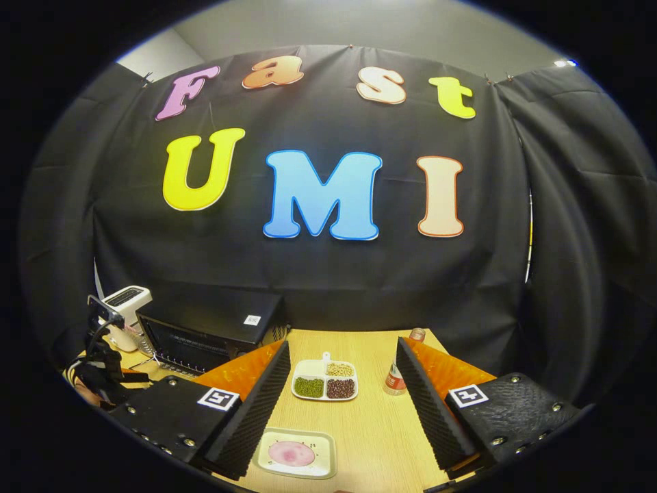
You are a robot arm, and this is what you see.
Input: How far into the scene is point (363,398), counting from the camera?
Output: 368 millimeters.
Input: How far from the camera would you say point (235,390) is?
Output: 74 millimeters.
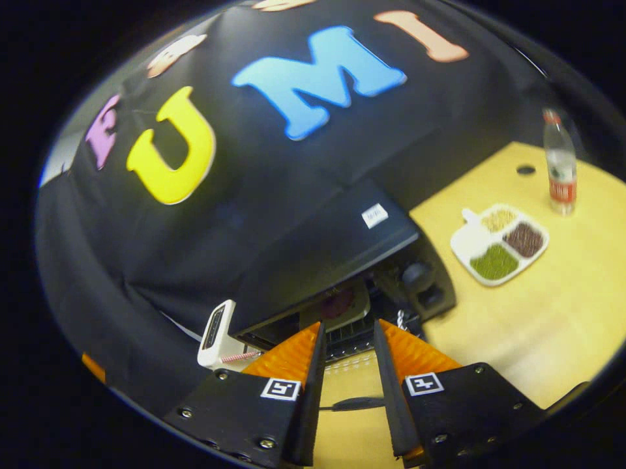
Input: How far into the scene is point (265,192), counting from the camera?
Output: 472 millimeters.
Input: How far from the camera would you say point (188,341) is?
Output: 604 millimeters.
